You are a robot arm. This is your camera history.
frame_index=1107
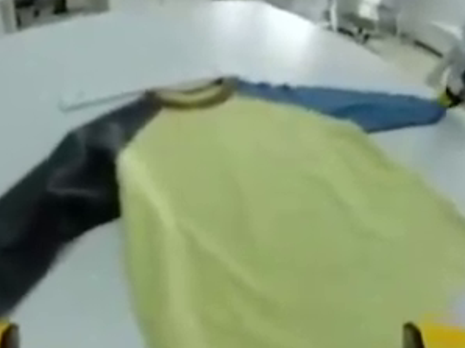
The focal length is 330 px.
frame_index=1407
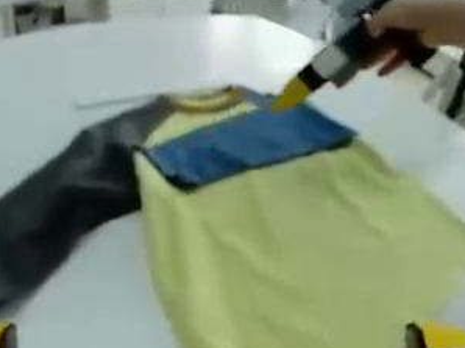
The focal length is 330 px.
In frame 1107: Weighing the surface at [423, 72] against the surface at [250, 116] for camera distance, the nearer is the surface at [250, 116].
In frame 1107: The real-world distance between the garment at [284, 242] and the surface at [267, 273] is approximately 37 millimetres.
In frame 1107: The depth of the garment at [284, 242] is 281 millimetres.
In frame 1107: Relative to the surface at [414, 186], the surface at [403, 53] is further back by 2993 millimetres.
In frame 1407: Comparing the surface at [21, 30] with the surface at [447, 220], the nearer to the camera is the surface at [447, 220].
